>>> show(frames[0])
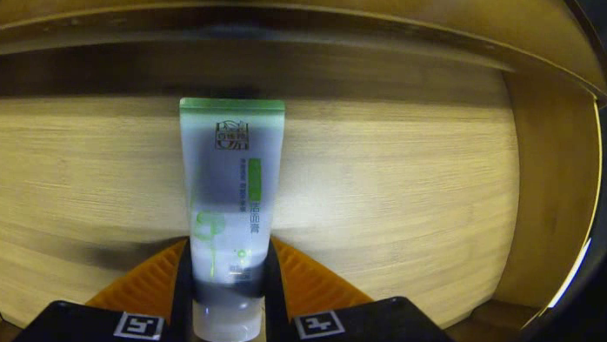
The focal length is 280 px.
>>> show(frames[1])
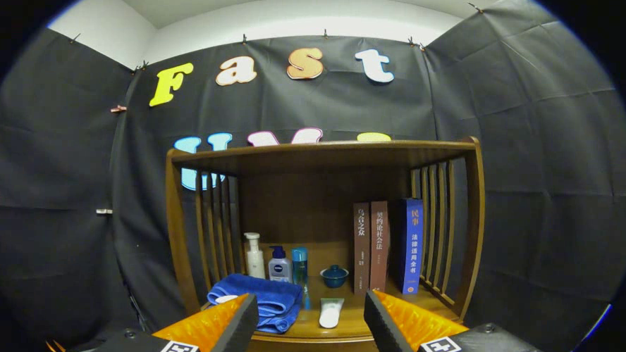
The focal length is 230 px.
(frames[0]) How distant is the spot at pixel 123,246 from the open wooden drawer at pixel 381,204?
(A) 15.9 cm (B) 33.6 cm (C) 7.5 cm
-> (A)
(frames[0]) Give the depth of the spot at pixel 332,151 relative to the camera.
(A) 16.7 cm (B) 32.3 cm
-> (A)
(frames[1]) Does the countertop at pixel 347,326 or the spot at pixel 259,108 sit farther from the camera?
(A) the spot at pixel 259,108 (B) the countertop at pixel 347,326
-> (A)
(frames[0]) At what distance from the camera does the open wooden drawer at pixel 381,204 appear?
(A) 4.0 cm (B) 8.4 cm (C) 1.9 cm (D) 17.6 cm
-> (D)
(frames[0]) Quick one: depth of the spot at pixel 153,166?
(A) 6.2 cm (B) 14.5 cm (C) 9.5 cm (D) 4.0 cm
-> (B)
